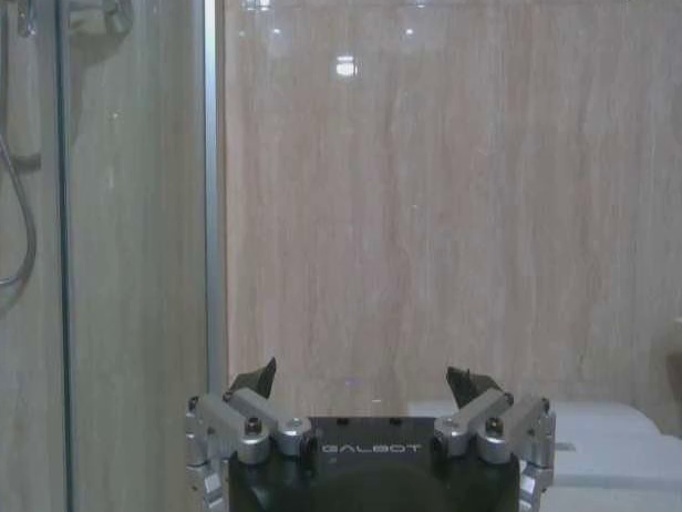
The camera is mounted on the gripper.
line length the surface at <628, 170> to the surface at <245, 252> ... 0.802 m
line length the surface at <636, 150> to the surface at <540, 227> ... 0.223 m
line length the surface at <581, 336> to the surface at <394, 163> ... 0.471 m
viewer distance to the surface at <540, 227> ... 0.729 m
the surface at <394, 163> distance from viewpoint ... 0.746 m
